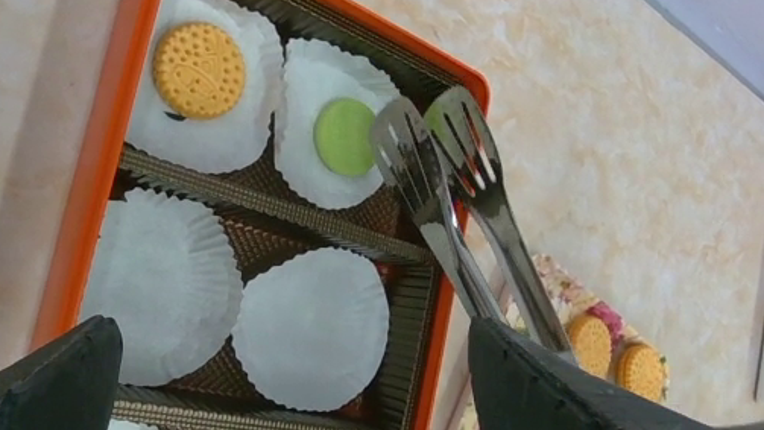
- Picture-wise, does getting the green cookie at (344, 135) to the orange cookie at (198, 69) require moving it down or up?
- Up
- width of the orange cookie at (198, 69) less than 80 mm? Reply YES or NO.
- YES
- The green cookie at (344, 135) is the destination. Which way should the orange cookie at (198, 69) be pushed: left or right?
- Right
